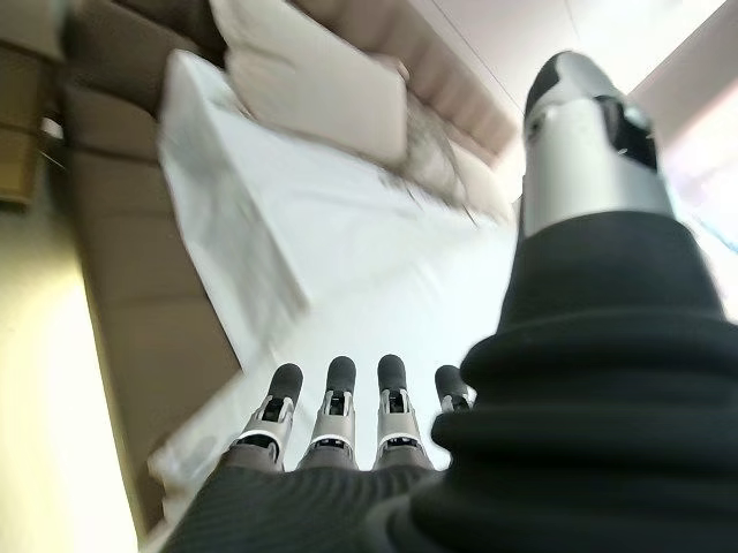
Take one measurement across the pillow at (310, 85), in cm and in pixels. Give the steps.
Real size ≈ 59.6 cm
Opposite edges: (219, 29), (405, 144)
Apparent size = sqrt((405 - 219)^2 + (144 - 29)^2) = 219 px
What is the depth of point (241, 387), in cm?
38.1
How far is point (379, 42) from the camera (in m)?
1.203
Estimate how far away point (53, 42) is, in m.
0.628
